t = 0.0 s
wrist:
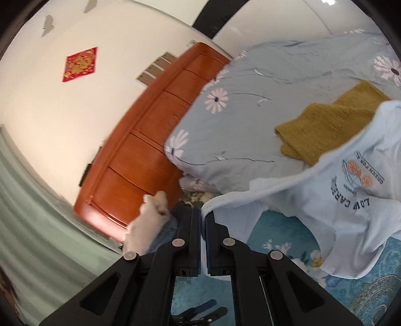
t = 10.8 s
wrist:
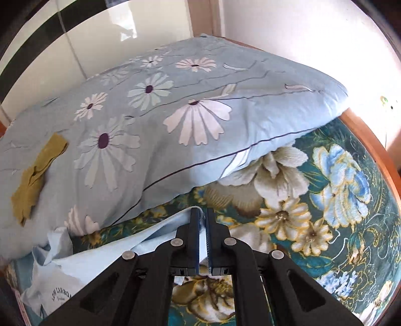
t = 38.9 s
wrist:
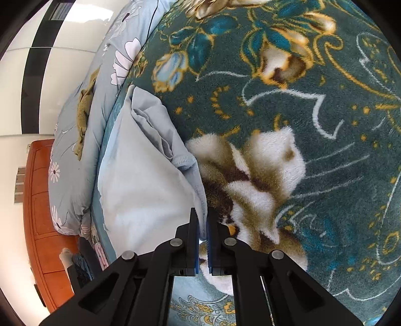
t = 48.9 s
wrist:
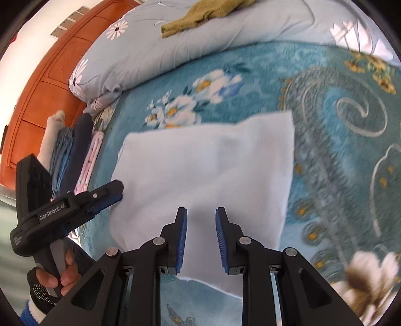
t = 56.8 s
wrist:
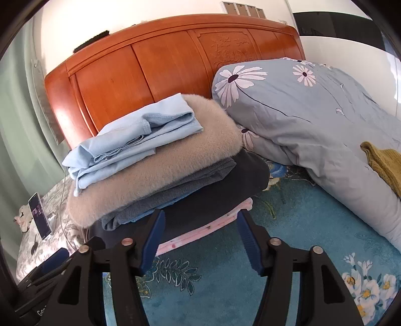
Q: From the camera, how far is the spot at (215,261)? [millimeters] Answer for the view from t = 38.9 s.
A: 67mm.
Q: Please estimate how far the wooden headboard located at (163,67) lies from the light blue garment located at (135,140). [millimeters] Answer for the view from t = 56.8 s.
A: 498mm.
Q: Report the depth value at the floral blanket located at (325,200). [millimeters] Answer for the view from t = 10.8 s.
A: 217mm.
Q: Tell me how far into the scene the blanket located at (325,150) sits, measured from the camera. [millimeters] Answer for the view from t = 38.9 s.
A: 71mm.
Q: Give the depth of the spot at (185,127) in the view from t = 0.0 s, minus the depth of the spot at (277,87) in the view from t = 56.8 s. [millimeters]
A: 382mm.
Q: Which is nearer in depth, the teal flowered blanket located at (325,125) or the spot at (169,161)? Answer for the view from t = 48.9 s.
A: The teal flowered blanket located at (325,125).
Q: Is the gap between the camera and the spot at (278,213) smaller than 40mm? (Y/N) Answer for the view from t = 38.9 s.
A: N.
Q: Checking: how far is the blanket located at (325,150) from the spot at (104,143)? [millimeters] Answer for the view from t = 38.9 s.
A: 464mm.
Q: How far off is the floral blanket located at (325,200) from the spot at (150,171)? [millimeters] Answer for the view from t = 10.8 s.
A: 321mm.
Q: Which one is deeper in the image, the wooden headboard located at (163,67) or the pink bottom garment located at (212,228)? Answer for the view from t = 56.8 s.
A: The wooden headboard.
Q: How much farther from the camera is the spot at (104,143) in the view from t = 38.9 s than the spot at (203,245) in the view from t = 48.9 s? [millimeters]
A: 217mm.
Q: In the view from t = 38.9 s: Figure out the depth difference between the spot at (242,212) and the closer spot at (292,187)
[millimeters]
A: 26mm.
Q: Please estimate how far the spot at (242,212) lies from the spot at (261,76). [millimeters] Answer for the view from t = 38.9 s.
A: 108mm.
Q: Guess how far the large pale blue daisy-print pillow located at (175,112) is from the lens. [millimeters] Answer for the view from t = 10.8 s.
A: 268mm.
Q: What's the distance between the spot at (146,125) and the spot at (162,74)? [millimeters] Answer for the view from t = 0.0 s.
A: 455mm.
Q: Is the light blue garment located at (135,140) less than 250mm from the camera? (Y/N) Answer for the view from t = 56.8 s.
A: Y.
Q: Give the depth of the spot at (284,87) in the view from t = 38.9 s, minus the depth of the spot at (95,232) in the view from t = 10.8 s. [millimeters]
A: -160mm.
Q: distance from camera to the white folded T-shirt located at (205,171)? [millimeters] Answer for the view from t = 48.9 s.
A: 175mm.
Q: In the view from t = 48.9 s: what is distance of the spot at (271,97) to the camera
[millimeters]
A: 159mm.
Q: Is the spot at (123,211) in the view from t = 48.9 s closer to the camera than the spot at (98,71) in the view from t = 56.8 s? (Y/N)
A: Y.
